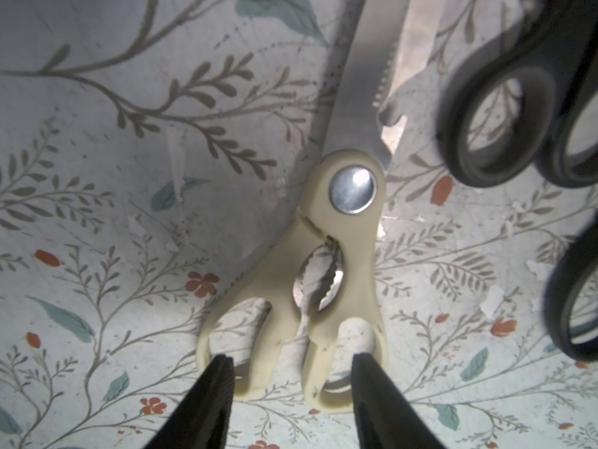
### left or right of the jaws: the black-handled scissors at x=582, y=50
The answer is right.

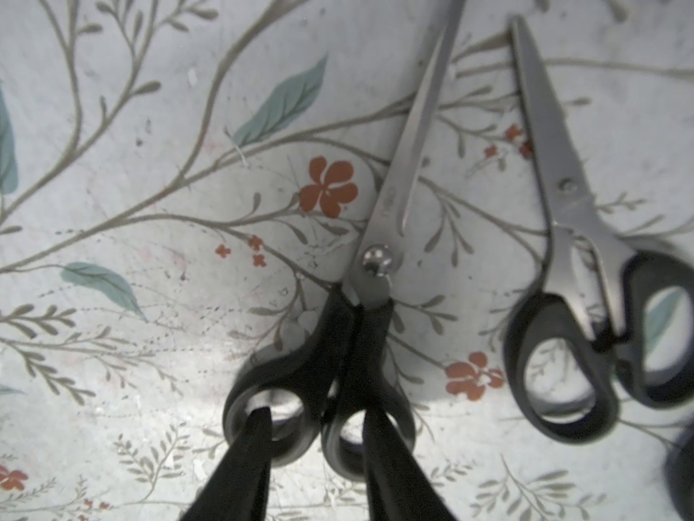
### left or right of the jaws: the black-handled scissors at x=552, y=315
The answer is right.

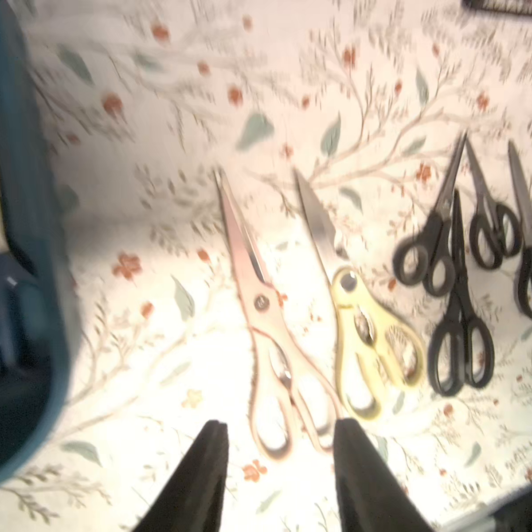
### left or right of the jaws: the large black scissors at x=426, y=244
The answer is right.

